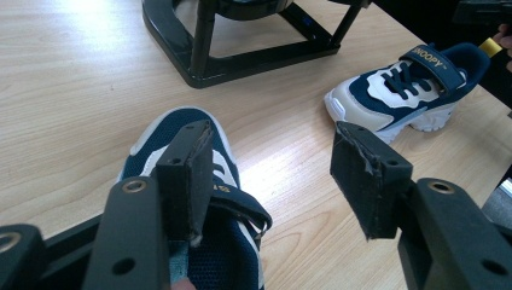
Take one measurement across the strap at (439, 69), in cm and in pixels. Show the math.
Physical span ≈ 7.0 cm
Edge pixels: (412, 50), (461, 85)
Apparent span = √((461 - 412)² + (85 - 50)²) = 60 px
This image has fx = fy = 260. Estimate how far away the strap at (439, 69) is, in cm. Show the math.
Distance from the camera = focal length · physical span / apparent span = 260 · 7.0 / 60 = 30.3 cm
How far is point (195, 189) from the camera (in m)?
0.08
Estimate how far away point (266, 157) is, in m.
0.26
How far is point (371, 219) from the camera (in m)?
0.08
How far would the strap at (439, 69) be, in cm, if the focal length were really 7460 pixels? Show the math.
Distance from the camera = focal length · physical span / apparent span = 7460 · 7.0 / 60 = 870.3 cm
